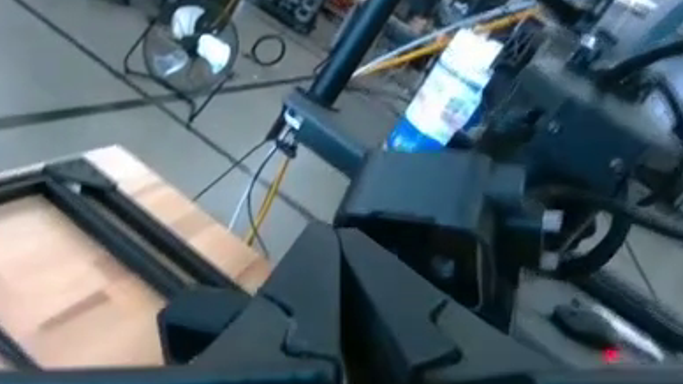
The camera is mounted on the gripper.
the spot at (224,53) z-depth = 315 centimetres
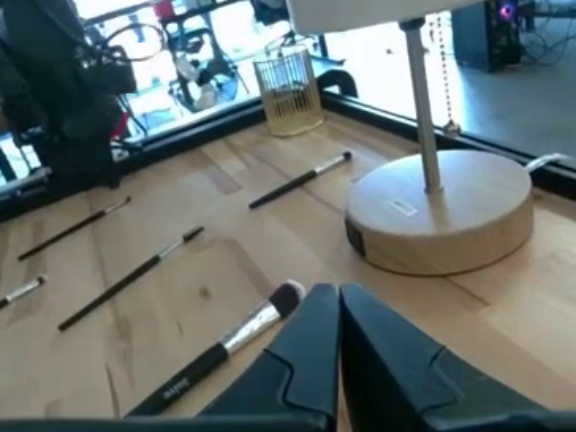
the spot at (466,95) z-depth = 312 centimetres
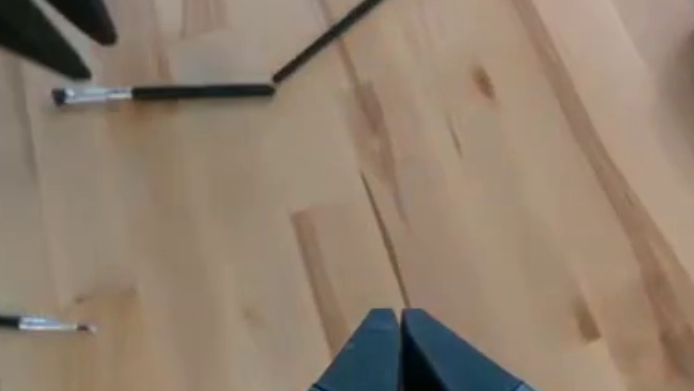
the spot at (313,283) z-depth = 31 centimetres
